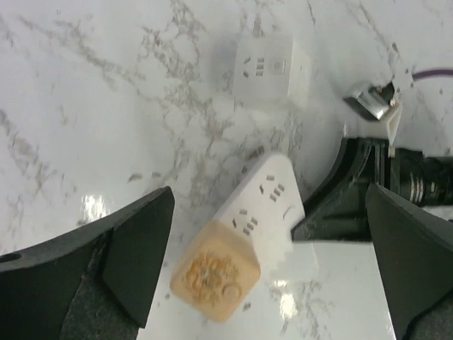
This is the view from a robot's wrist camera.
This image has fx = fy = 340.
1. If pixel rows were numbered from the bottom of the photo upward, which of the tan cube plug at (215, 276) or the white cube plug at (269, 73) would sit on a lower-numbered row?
The tan cube plug
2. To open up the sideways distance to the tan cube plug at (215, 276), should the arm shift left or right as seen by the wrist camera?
Right
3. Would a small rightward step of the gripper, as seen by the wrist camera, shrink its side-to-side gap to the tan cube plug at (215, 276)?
No
